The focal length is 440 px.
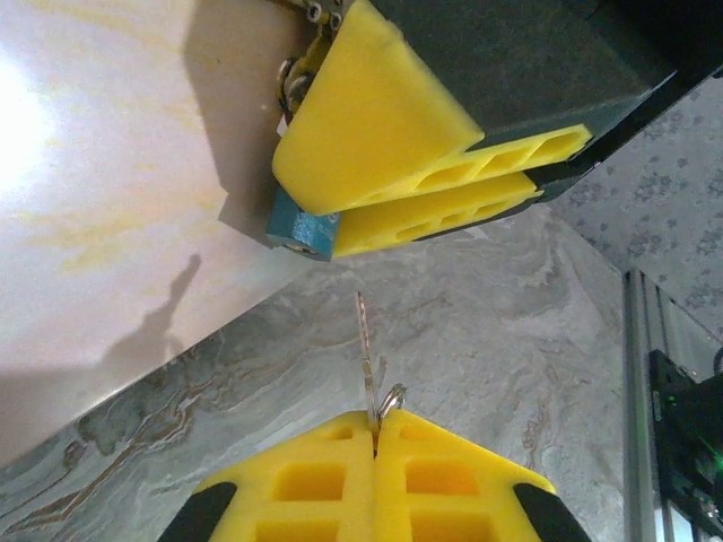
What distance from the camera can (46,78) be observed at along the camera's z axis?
6.2cm

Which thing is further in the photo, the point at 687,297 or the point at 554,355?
the point at 687,297

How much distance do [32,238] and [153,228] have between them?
0.86 inches

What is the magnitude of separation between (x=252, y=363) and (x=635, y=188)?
60.7cm

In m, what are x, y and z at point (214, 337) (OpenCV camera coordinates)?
(-0.074, 0.034, 0.226)

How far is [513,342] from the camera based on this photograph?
1.204 ft

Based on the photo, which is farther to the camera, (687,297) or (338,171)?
(687,297)

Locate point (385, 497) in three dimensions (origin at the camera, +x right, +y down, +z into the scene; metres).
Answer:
(0.004, 0.031, 0.061)

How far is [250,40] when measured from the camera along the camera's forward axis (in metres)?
0.09

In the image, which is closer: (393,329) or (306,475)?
(306,475)

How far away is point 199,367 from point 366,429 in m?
0.15

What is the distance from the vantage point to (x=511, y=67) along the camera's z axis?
72 mm

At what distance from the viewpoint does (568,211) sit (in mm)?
662

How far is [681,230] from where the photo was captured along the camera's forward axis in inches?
23.97

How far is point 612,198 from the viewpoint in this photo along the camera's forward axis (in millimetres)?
630

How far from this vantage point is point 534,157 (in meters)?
0.09
